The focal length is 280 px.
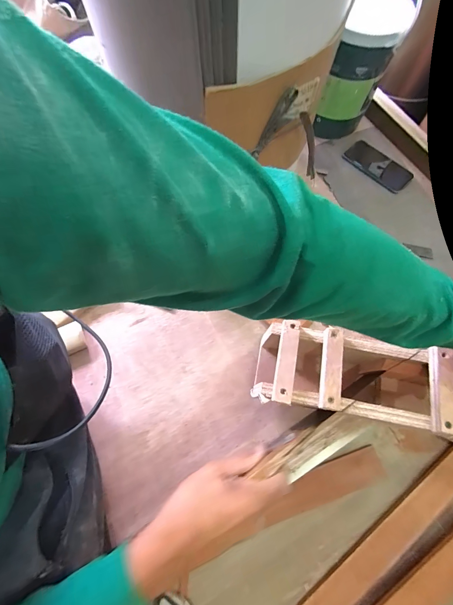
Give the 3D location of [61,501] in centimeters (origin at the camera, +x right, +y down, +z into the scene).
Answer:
(-18.7, 22.4, 32.1)

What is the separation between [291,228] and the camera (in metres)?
0.171

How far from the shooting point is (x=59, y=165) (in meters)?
0.091

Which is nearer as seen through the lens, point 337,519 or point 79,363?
point 79,363

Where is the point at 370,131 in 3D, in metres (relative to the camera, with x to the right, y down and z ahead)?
(0.345, -0.410, 0.681)

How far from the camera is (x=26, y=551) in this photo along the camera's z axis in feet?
0.902

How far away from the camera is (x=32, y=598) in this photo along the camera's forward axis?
253 mm

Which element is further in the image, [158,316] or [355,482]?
[355,482]

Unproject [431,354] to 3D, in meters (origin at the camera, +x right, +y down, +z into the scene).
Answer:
(0.262, 0.066, 0.362)

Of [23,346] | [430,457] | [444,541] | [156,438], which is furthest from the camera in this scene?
[430,457]

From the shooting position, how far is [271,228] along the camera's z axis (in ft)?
0.549

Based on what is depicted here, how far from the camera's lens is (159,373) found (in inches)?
20.36

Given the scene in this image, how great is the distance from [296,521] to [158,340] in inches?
24.28

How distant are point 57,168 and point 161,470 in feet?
1.622

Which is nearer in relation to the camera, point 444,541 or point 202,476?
point 202,476

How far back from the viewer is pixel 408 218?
614mm

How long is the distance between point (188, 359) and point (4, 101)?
18.59 inches

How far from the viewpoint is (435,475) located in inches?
28.67

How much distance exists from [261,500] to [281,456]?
54 mm

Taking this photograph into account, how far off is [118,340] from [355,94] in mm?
687

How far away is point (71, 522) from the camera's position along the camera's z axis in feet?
1.060

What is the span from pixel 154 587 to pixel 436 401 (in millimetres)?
362

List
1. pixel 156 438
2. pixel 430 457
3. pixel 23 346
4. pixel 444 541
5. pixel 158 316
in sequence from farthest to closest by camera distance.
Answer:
1. pixel 430 457
2. pixel 444 541
3. pixel 158 316
4. pixel 156 438
5. pixel 23 346
